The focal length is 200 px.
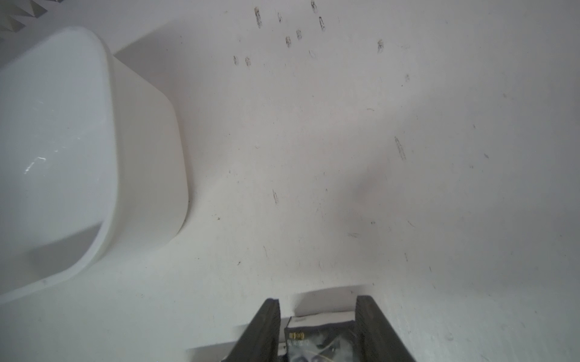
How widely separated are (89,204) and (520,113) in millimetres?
361

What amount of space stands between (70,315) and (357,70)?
0.33 meters

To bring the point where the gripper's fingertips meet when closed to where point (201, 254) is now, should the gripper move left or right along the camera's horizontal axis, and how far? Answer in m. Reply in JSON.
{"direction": "left", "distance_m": 0.084}

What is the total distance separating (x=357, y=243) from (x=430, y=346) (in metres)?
0.07

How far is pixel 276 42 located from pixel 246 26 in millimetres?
36

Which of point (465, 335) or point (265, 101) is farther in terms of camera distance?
point (265, 101)

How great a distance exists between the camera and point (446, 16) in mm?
145

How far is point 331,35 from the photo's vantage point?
165 mm

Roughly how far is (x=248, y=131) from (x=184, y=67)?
98 millimetres

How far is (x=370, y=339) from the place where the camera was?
0.234ft

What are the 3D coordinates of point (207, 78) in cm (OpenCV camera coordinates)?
(-8.5, -9.5, 18.9)

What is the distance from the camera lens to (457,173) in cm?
13.1

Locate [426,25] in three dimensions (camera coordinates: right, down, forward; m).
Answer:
(0.094, -0.110, 0.148)

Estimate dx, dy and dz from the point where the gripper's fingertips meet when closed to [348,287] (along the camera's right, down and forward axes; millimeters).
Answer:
(29, 12, 43)

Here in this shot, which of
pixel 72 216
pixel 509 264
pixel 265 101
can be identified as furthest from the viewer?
pixel 72 216

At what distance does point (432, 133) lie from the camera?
138 millimetres

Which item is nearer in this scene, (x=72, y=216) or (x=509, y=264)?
(x=509, y=264)

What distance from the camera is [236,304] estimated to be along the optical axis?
0.509ft

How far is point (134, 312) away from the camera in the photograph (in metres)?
0.18

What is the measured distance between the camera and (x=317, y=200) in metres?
0.15

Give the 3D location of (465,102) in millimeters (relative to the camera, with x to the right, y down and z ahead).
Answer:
(112, -53, 135)

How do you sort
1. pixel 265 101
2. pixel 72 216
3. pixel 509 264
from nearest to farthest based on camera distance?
pixel 509 264, pixel 265 101, pixel 72 216

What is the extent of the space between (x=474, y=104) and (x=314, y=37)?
127 mm

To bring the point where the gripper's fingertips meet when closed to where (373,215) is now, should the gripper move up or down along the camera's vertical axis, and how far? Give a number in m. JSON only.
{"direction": "up", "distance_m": 0.033}

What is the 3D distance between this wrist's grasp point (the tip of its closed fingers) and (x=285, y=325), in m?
0.07

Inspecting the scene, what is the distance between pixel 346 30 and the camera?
0.533 ft

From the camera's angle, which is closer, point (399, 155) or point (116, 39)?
point (399, 155)
